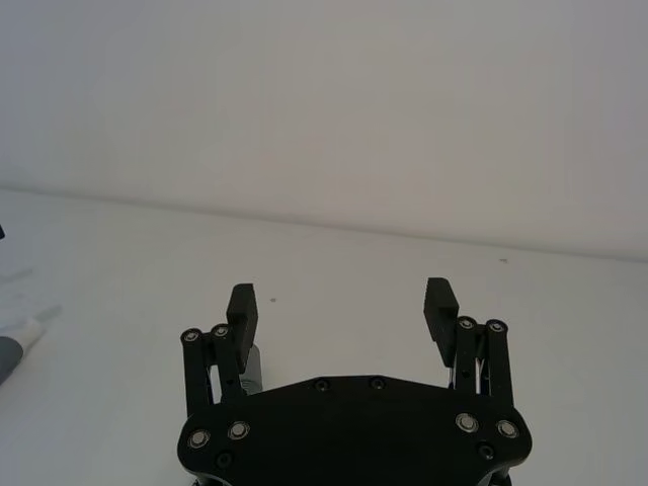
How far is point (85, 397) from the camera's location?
0.926ft

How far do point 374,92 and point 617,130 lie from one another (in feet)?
0.801

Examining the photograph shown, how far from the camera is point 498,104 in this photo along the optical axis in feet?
1.306

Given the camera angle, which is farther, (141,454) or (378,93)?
(378,93)

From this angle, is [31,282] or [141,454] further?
[31,282]

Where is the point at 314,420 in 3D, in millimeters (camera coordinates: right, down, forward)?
(-3, 47, 104)

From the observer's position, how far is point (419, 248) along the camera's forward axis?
45.5cm

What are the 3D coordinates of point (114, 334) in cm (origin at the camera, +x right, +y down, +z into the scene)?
(-17.7, 7.7, 33.1)

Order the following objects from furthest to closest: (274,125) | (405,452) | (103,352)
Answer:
(274,125) → (103,352) → (405,452)

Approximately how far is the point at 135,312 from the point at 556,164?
444mm

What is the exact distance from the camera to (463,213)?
46.8 cm

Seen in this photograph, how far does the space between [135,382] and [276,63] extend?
0.335m

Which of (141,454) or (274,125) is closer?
(141,454)

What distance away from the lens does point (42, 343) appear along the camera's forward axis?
0.320 metres

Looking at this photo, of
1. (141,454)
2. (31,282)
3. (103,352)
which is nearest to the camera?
(141,454)

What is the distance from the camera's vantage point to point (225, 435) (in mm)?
101

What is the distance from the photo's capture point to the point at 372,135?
442 mm

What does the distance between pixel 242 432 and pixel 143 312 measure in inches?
11.45

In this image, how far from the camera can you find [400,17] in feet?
1.233

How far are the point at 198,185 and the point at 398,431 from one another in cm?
48.9

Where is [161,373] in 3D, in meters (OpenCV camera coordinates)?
(-0.125, 0.100, 0.301)

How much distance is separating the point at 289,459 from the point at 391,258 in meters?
0.354

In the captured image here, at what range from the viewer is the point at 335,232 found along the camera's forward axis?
0.482 m
